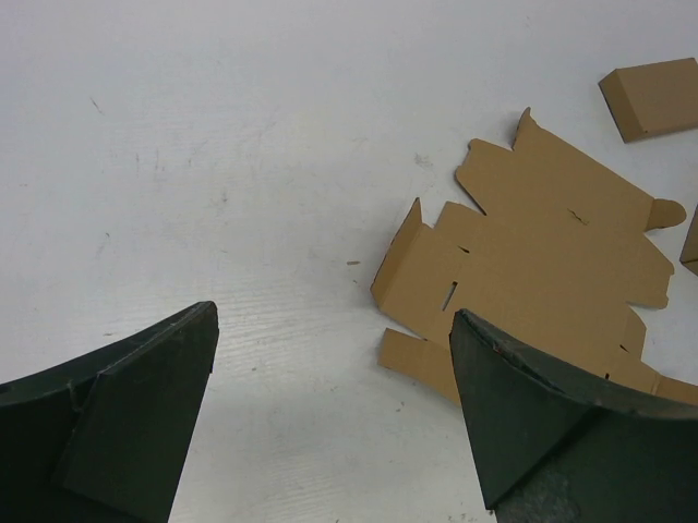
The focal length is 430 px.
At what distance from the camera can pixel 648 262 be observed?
46.3 centimetres

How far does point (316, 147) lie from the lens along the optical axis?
40.3cm

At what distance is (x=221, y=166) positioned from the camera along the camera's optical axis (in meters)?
0.38

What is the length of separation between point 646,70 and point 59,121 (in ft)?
2.02

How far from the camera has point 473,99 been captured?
46.0cm

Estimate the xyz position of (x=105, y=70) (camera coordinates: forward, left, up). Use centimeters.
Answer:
(37.2, 21.2, 17.2)

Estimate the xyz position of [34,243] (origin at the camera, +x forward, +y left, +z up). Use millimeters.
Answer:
(327, 241, 18)

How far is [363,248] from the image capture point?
390mm

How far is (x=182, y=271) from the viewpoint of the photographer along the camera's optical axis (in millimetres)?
348

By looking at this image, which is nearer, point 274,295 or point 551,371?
point 551,371

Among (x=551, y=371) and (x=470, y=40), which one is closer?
(x=551, y=371)

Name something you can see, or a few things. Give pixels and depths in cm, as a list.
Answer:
- paper box [545,251]: 43.6 cm

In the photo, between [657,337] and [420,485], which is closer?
[420,485]

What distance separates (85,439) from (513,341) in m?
0.10

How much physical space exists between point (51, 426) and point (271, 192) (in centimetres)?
32.8

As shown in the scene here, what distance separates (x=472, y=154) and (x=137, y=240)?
0.33m

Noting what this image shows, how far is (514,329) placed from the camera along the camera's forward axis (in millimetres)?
405

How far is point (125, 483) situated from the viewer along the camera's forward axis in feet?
0.30
